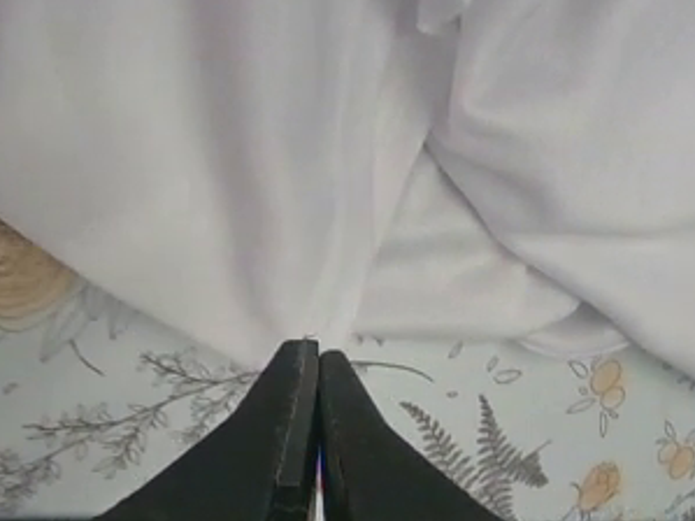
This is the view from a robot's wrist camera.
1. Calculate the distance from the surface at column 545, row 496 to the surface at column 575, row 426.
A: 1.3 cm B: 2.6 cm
B
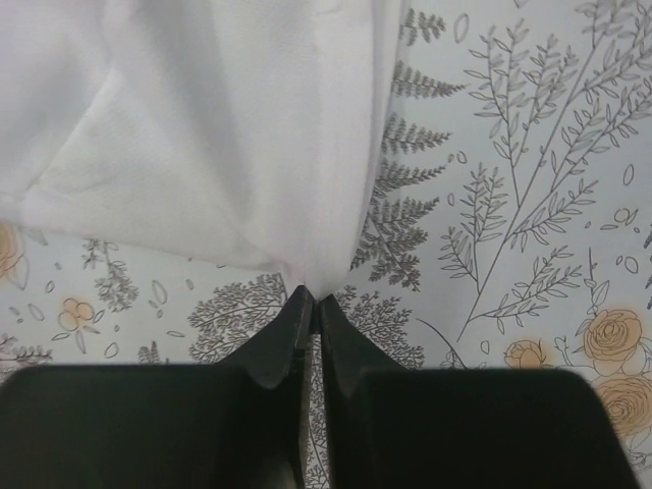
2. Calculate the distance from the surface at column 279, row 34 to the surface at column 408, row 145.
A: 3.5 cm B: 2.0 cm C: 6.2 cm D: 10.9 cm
C
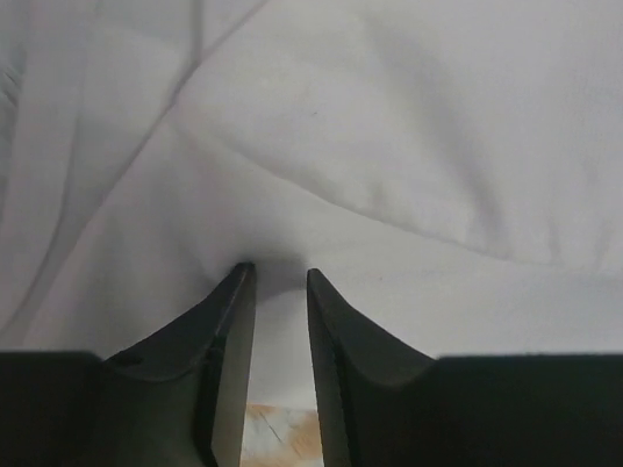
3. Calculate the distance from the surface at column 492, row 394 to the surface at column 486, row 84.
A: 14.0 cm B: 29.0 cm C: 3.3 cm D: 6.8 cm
A
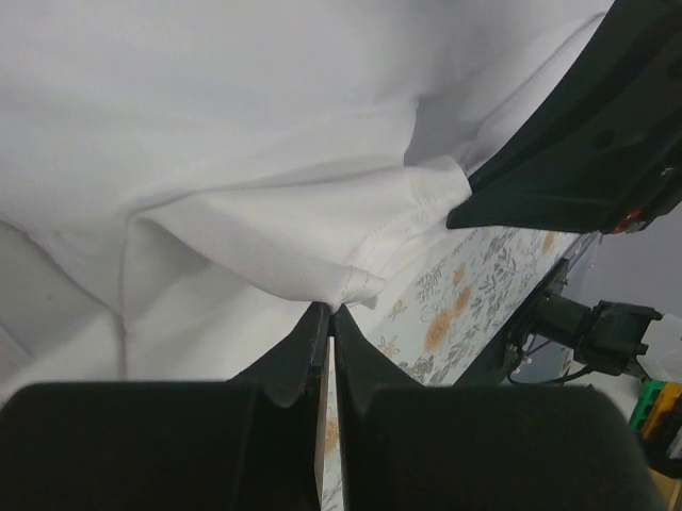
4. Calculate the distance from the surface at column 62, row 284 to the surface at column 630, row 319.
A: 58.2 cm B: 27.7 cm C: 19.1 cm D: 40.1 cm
A
